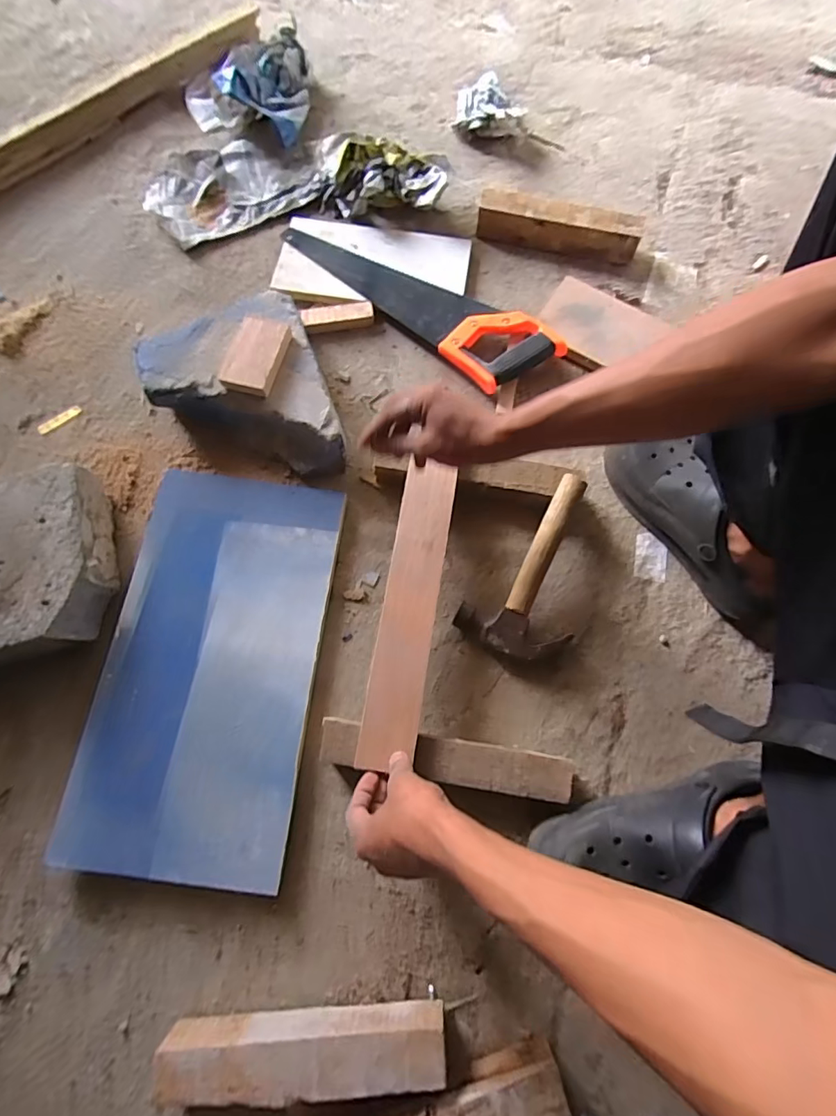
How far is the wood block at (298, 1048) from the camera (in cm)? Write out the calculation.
Edges: (153, 1071), (444, 1045)
Actual size: about 25.8 cm
Size in pixels = sqrt((444 - 153)^2 + (1071 - 1045)^2) = 292 px
Focal length: about 490 px
Depth = focal length * actual size / size in pixels = 490 * 25.8 / 292 = 43.3 cm
